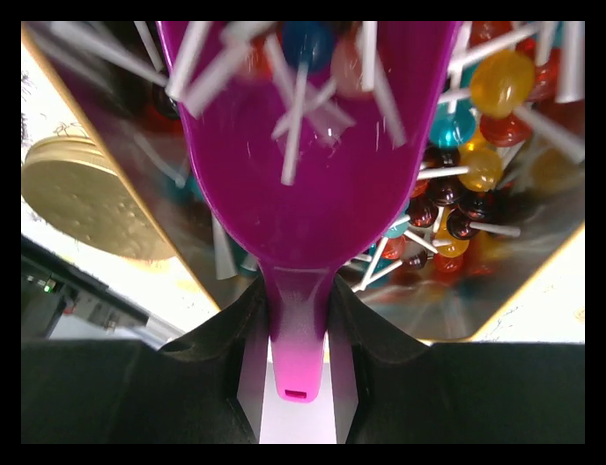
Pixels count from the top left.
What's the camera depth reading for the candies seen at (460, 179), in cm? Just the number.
12

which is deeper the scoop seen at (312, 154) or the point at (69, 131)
point at (69, 131)

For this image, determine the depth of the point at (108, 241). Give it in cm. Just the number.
20

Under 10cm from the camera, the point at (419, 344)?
Yes.

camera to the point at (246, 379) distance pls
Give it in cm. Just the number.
7

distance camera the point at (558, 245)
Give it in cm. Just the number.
10

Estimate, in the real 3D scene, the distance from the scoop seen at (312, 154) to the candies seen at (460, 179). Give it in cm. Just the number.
6

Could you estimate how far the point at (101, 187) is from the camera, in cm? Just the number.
16

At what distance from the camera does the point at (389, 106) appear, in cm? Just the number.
8

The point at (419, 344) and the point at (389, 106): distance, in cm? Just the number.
6

